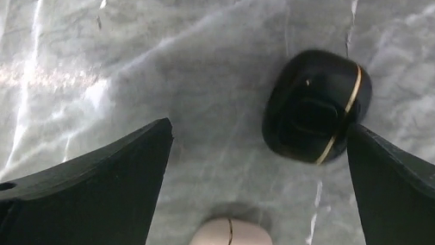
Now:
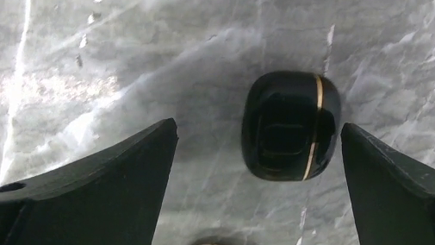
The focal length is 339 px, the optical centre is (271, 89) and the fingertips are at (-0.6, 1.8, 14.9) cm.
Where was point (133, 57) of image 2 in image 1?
[154, 20]
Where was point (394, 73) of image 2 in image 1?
[416, 46]
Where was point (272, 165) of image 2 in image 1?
[291, 144]
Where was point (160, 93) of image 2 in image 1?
[180, 59]
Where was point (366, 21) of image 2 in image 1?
out of view
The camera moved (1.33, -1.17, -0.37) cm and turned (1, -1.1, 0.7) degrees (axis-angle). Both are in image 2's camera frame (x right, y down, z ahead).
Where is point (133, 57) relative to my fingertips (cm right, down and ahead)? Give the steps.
In image 1: (154, 20)
Lens distortion: small
With the camera's turn undone = (154, 20) rotated by (-1, 1.1, -0.7) degrees = (161, 28)
Parallax in y = 28 - 57 = -29 px
Pixels from centre = 28 - 89 = -61 px
Depth = (focal length × move down - pixels from centre × move ahead) / parallax = (339 × (-1.17) - (-61) × (-0.37)) / (-29) = (-396.63 - 22.57) / (-29) = -419.2 / (-29) = 14.5 cm
Right of the camera = (x - centre x) × depth / focal length = (133 - 271) × 14.5 / 339 = -5.9 cm
Down from the camera = (y - centre y) × depth / focal length = (57 - 89) × 14.5 / 339 = -1.4 cm
From the fingertips = (right, down, depth) - fingertips = (-5.9, -1.4, 14.5) - (-0.6, 1.8, 14.9) = (-5.3, -3.2, -0.4) cm
If I closed now, would that point be between the fingertips? no
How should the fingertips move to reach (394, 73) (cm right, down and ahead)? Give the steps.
In image 1: (416, 46)
Lens distortion: small
With the camera's turn undone = (416, 46) rotated by (-1, 1.1, -0.7) degrees = (423, 50)
Parallax in x = 423 - 394 = 29 px
Pixels from centre = 423 - 271 = 152 px
Depth = (focal length × move right - pixels from centre × move ahead) / parallax = (339 × 1.33 - 152 × (-0.37)) / 29 = (450.87 - (-56.24)) / 29 = 507.11 / 29 = 17.5 cm
Right of the camera = (x - centre x) × depth / focal length = (394 - 271) × 17.5 / 339 = 6.3 cm
Down from the camera = (y - centre y) × depth / focal length = (73 - 89) × 17.5 / 339 = -0.8 cm
From the fingertips = (right, down, depth) - fingertips = (6.3, -0.8, 17.5) - (-0.6, 1.8, 14.9) = (6.9, -2.6, 2.6) cm
If I closed now, would that point be between the fingertips? no
